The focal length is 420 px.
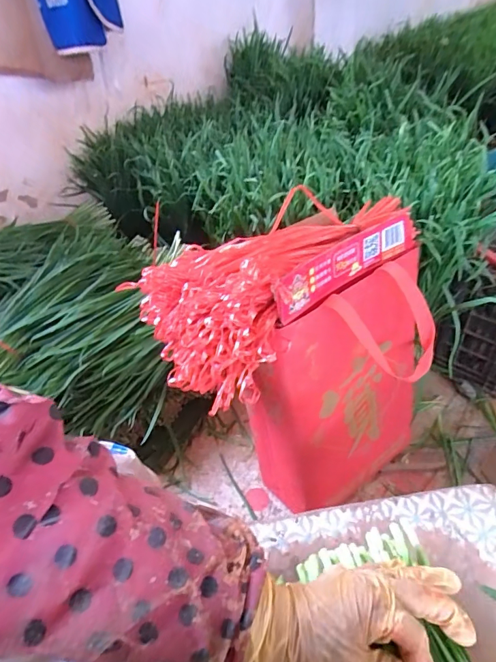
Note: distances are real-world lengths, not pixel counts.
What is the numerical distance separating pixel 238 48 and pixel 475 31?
1.20 metres

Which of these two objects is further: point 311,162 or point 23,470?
point 311,162

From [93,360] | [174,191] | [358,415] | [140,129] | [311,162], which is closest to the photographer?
[358,415]

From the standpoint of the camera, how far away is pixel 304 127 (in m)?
1.01

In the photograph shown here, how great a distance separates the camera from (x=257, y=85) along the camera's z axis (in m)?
1.16

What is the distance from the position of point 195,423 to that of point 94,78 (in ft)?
2.86

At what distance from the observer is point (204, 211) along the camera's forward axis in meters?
0.91

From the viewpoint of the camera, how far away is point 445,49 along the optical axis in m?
1.56

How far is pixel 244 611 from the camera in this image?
26.0cm

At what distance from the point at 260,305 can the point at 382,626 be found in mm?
315

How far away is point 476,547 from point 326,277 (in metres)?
0.34

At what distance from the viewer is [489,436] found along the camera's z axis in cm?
81.4

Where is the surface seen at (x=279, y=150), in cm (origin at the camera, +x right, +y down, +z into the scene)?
(6.9, -39.0, 91.5)

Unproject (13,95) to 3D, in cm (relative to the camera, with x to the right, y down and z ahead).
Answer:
(-54.7, -54.8, 98.8)

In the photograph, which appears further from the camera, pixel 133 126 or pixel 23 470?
pixel 133 126

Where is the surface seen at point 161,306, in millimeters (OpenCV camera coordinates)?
(-106, -30, 518)

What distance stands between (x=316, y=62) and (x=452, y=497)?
110.0cm

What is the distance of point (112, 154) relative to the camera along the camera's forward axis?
3.647 ft

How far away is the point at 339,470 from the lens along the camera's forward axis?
667 mm

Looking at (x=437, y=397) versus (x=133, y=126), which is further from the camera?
(x=133, y=126)

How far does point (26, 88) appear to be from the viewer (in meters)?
0.99

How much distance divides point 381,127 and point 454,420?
2.095 ft

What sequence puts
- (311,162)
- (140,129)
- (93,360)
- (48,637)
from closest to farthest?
(48,637) < (93,360) < (311,162) < (140,129)
